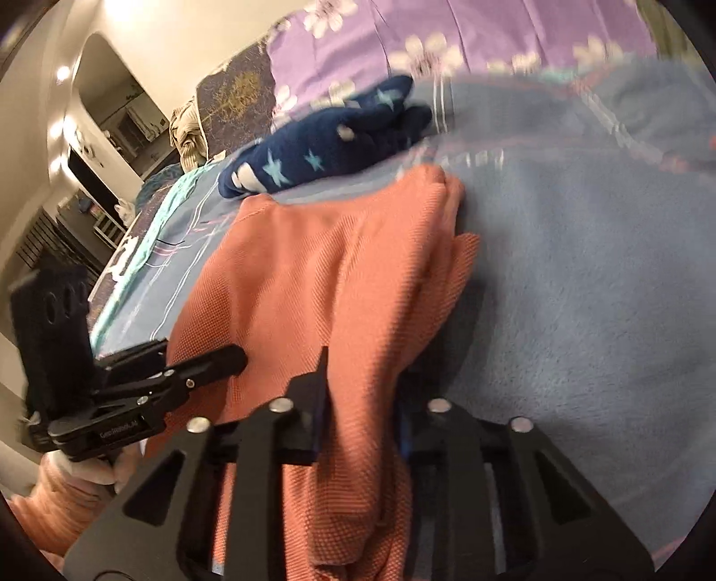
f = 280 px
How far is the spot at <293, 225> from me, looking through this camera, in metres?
Roughly 0.18 m.
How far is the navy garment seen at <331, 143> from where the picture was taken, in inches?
Roughly 10 in from the viewpoint.
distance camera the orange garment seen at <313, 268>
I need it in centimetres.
It's about 15 cm away.
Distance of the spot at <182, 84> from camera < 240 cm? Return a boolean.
True
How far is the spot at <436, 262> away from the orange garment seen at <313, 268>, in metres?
Estimated: 0.07 m.
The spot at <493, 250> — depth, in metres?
0.14 m, roughly.
